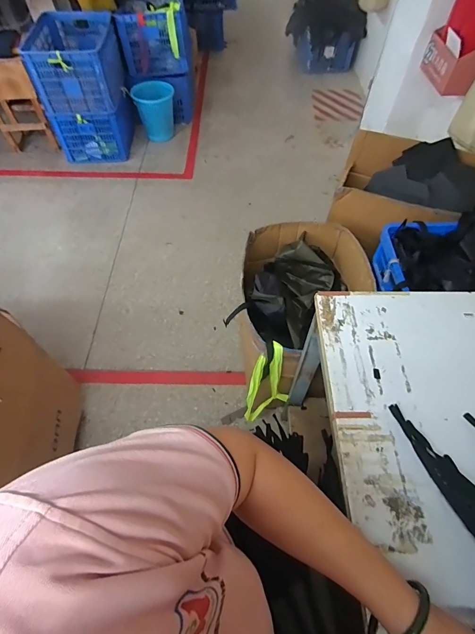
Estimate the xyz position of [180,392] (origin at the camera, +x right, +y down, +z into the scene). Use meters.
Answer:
(-0.231, 0.305, 1.357)

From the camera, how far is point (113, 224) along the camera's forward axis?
5.977 ft

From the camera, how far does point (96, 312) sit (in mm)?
1548

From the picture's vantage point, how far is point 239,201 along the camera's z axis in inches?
76.34

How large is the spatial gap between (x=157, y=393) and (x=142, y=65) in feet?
6.596

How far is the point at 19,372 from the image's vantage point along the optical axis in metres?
0.819

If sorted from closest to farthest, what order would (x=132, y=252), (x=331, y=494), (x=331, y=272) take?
(x=331, y=494), (x=331, y=272), (x=132, y=252)

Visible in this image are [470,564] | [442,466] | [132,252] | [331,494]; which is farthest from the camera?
[132,252]

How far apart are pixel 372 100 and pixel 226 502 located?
230.3 cm

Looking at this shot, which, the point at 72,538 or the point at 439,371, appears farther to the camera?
the point at 439,371

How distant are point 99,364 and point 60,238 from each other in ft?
2.750

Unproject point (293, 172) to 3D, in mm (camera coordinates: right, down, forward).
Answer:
(355, -910, 2118)

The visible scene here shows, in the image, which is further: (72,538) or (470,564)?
(470,564)

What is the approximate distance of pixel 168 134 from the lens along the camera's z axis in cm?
225.4

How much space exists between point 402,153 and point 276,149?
1108 mm

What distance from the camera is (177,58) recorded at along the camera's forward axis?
193.2cm

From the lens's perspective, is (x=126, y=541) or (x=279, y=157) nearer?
(x=126, y=541)

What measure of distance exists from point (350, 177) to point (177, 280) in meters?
0.924

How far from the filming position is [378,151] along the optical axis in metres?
1.377

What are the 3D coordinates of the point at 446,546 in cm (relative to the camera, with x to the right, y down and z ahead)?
(29.7, 32.5, 47.8)

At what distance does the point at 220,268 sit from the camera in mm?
1680

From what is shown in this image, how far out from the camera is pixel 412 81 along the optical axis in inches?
66.82

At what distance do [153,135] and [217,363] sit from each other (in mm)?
1632
